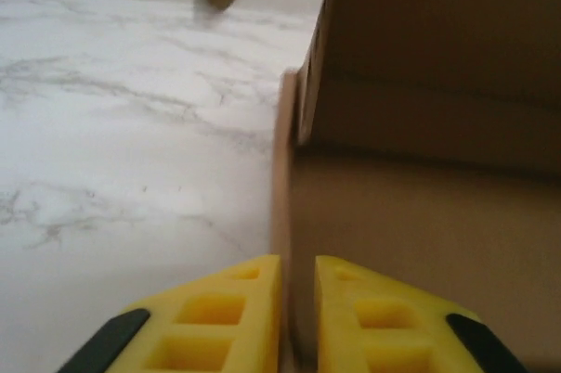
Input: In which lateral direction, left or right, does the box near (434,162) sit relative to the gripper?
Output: Right.
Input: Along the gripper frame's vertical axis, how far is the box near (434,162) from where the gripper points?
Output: 1.3 inches down.
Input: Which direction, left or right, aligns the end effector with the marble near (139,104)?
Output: Left.
